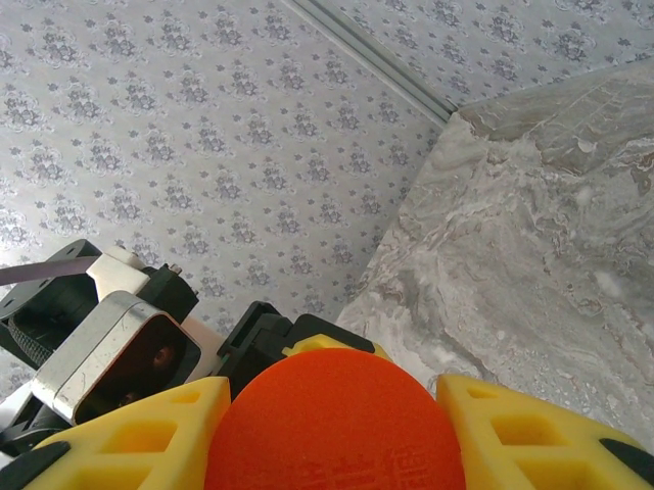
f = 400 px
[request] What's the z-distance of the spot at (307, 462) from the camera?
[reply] Around 7.9 centimeters.
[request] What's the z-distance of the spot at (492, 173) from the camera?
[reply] Around 57.4 centimeters.
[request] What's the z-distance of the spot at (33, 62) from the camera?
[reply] Around 60.4 centimeters.
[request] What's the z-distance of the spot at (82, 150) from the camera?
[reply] Around 64.2 centimeters.
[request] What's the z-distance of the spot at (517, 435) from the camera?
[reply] Around 7.0 centimeters.
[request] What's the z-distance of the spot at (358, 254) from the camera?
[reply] Around 82.1 centimeters.
